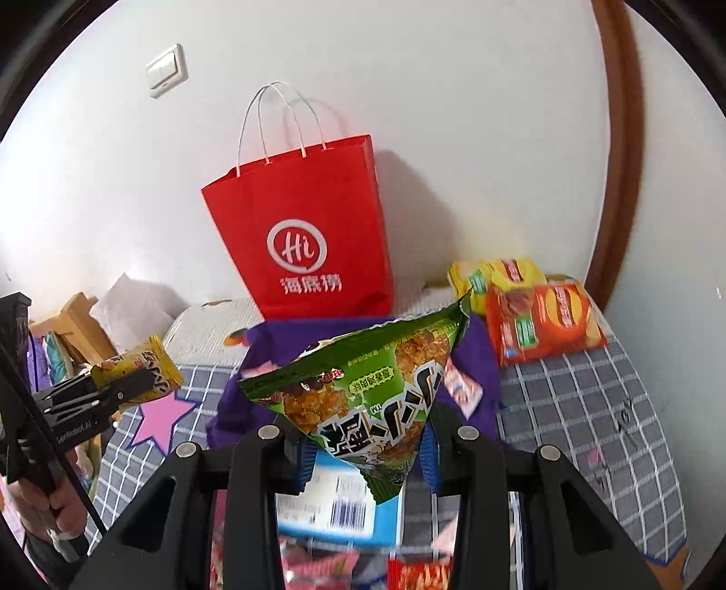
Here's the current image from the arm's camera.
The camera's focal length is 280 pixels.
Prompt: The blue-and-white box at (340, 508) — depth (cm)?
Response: 19.8 centimeters

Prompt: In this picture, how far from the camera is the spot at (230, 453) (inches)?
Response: 2.7 inches

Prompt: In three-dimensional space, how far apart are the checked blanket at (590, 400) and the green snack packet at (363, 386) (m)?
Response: 0.365 meters

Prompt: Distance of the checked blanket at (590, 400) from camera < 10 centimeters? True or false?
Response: false

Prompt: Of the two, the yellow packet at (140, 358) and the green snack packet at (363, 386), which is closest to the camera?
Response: the green snack packet

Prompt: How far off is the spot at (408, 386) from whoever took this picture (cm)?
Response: 8.4 centimeters

